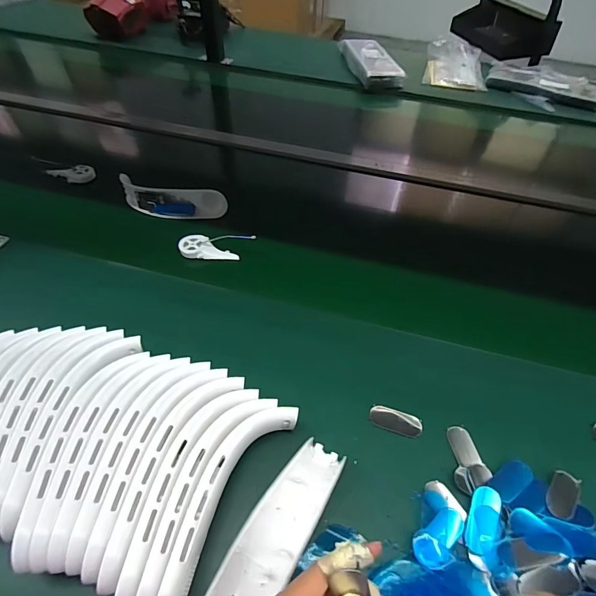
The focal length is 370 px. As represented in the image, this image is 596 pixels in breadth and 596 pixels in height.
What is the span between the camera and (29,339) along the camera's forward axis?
0.435 metres

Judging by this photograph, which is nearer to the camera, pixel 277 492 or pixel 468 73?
pixel 277 492

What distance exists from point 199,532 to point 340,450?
0.497 feet

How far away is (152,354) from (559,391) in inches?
19.76

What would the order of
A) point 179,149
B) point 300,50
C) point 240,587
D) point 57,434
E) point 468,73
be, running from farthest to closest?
1. point 179,149
2. point 300,50
3. point 468,73
4. point 57,434
5. point 240,587

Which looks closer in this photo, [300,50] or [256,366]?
[256,366]

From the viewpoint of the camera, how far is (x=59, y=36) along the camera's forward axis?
1.358m

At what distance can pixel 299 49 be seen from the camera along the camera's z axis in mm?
1200

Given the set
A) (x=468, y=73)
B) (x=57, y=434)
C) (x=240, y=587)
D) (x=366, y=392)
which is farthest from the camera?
(x=468, y=73)

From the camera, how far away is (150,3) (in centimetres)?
125.2

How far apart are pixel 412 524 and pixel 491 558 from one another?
72mm

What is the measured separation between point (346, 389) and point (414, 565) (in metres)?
0.177

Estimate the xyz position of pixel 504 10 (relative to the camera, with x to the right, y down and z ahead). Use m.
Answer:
(0.759, -1.053, 1.320)

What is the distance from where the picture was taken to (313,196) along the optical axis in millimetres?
766

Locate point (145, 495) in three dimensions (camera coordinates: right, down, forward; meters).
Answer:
(-0.130, 0.171, 0.325)

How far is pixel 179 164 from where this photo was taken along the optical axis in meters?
1.362

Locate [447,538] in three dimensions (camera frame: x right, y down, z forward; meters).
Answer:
(0.139, 0.223, 0.336)

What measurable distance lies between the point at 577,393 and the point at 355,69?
102.9 cm

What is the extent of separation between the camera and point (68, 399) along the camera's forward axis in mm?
384

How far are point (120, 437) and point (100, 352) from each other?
0.362 feet

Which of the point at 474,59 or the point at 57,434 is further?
the point at 474,59

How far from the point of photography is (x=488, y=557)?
0.329 meters

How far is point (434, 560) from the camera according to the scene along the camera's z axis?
32.6 centimetres
